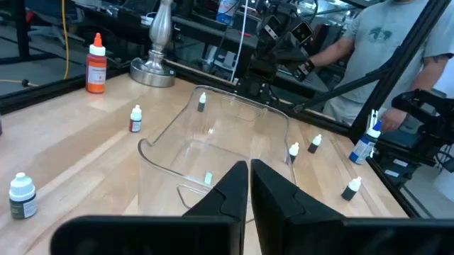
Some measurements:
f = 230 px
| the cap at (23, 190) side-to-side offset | 201 millimetres left |
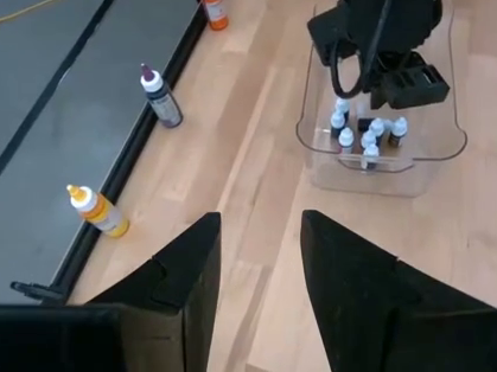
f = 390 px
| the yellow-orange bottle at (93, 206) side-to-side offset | 172 millimetres left |
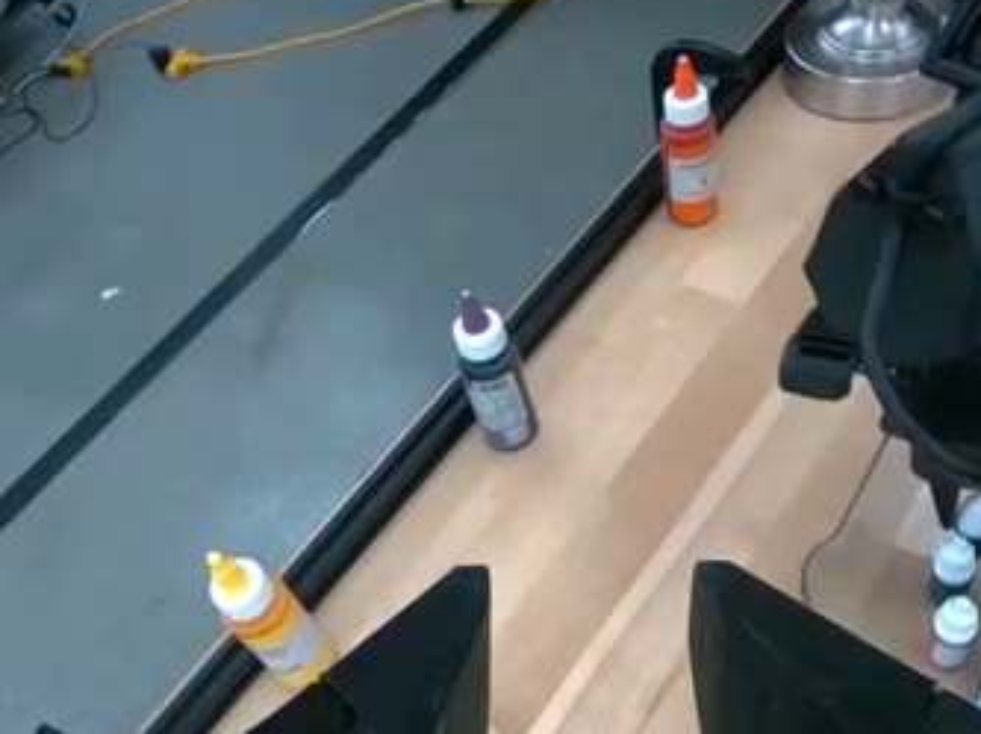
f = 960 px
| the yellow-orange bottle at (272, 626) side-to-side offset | 113 millimetres left |
